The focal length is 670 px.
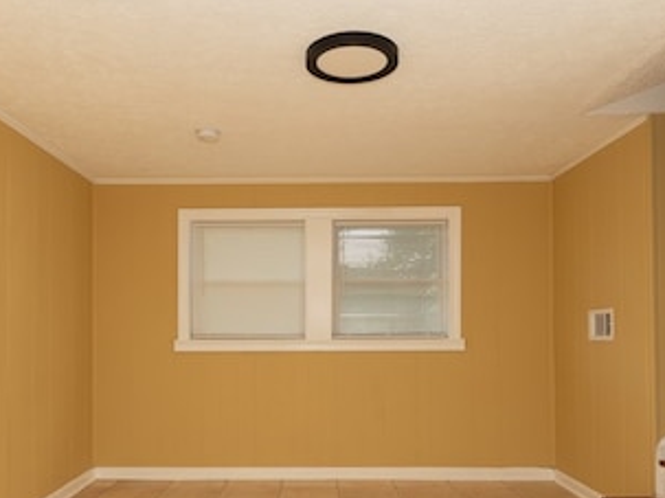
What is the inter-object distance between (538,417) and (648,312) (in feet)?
5.77

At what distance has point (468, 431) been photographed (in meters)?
5.36

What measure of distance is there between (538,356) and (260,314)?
231cm

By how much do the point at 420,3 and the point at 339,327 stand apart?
3242 mm

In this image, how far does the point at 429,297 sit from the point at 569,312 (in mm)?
1098

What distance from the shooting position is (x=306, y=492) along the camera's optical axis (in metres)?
4.86

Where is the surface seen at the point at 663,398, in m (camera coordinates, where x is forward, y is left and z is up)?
(3.80, -1.87, -0.86)

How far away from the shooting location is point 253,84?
3.54 m

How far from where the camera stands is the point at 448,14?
281 cm

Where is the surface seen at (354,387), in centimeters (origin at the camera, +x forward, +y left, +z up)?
(541, -17, -114)

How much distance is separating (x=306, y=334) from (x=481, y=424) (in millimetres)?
1601

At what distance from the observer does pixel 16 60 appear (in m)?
3.18

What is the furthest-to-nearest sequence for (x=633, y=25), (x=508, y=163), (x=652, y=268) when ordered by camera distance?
(x=508, y=163) → (x=652, y=268) → (x=633, y=25)

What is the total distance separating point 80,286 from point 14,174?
52.7 inches

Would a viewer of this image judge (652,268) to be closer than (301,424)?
Yes

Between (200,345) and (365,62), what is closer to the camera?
(365,62)

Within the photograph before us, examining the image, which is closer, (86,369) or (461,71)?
(461,71)

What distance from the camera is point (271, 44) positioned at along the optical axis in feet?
10.1

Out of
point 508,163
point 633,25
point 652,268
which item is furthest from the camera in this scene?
point 508,163

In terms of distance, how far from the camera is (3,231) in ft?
12.6

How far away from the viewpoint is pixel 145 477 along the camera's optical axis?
5.29 metres

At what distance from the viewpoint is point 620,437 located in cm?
422

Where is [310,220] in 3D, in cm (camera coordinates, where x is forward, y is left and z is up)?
(556, 19, 21)
